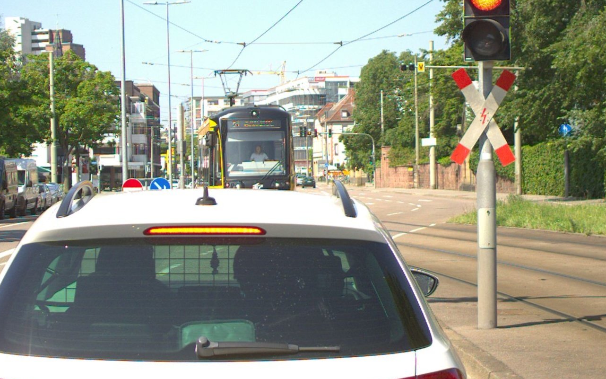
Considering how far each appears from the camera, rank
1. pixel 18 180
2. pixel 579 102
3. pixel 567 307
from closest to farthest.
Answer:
pixel 567 307 → pixel 579 102 → pixel 18 180

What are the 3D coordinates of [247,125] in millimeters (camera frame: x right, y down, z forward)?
(-1639, -1871, 47863)

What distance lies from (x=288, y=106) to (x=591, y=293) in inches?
1223

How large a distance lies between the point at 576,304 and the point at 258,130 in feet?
104

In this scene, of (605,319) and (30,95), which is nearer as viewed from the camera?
(605,319)

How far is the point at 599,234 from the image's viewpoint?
32.7 metres

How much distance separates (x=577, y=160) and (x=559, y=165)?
3598 mm

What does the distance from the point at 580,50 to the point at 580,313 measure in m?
42.6

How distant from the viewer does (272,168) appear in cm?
4835

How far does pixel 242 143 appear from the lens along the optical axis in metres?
50.2

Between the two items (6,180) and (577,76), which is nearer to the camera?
(577,76)

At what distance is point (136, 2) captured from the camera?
48809mm

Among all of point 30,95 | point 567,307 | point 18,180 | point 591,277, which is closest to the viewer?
point 567,307

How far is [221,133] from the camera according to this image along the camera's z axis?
48722mm

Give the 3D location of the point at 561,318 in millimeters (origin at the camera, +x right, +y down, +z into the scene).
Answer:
(2372, 1178, 14961)

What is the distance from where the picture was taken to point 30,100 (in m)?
73.9

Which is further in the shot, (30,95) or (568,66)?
(30,95)

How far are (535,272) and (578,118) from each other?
40.3 meters

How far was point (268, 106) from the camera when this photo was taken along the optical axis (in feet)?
163

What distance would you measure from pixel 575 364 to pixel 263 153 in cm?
3793

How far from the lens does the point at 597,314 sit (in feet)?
50.7

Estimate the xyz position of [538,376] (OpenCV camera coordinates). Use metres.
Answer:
(1.56, 1.23, 10.77)

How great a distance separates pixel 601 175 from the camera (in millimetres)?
65639
